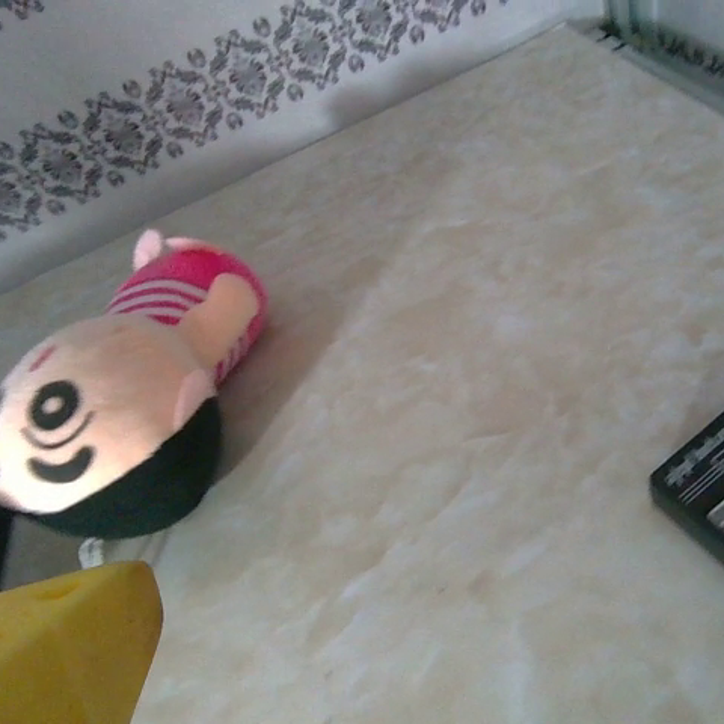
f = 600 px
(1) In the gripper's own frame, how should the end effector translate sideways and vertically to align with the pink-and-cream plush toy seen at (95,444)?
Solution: Left: 14.0 cm, down: 5.6 cm
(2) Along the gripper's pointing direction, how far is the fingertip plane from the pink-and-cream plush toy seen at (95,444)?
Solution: Approx. 12.9 cm
